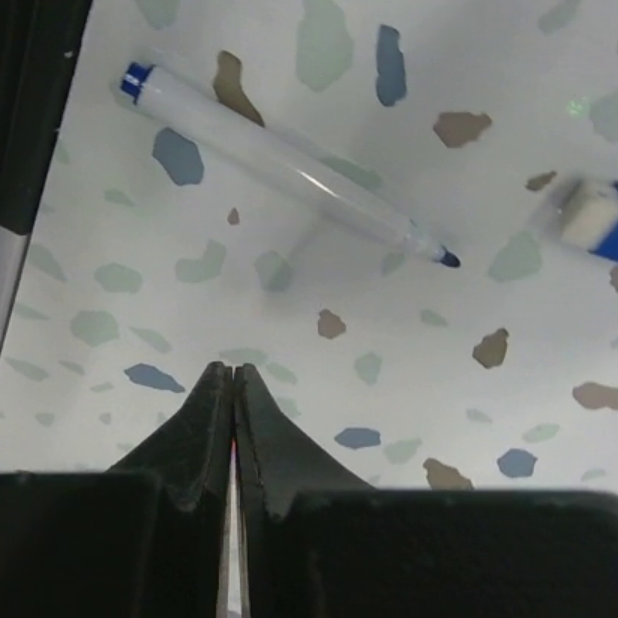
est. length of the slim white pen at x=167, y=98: 3.5 inches.
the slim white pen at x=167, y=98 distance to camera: 5.2 inches.
